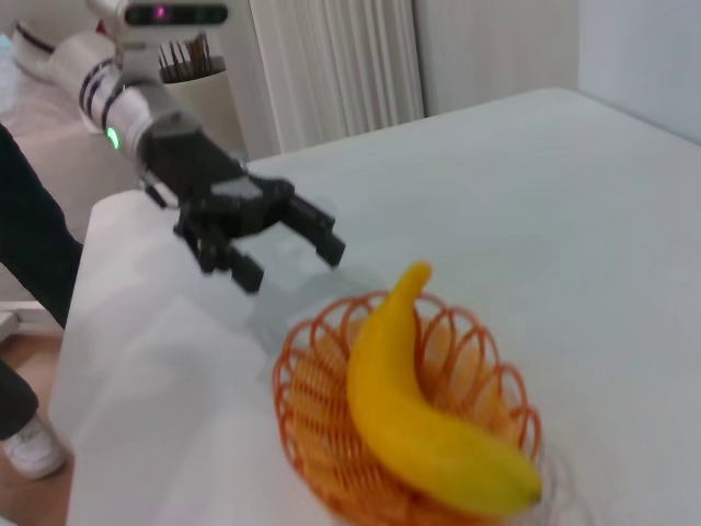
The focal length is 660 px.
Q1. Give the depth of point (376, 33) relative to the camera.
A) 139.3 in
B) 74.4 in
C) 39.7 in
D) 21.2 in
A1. B)

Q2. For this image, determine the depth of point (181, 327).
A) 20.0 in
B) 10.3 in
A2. A)

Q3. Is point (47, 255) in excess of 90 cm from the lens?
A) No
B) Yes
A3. B)

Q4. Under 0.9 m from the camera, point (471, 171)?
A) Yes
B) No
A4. A)

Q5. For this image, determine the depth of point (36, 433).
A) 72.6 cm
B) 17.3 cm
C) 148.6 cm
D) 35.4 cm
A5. C)

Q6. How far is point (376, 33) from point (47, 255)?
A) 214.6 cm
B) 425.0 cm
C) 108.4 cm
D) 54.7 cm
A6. C)

